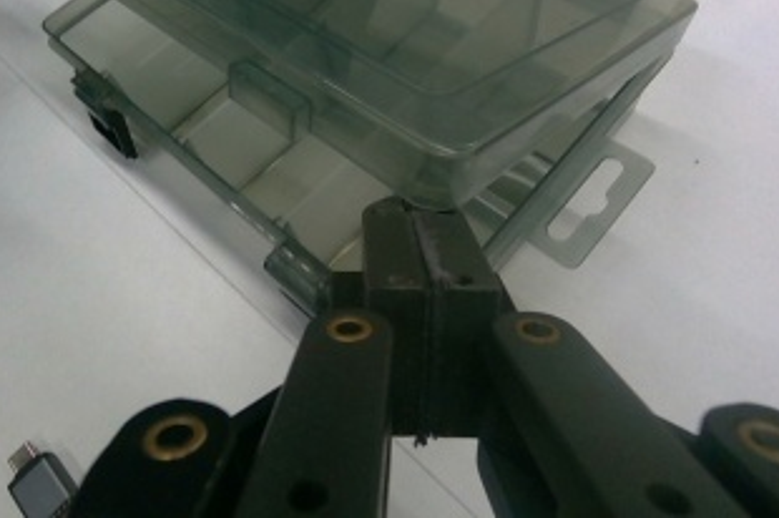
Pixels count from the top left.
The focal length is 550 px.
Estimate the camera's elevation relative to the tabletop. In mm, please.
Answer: about 175 mm
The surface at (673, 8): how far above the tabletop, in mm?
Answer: about 46 mm
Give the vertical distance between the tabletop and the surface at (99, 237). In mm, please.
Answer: about 0 mm
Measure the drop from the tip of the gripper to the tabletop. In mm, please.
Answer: about 73 mm
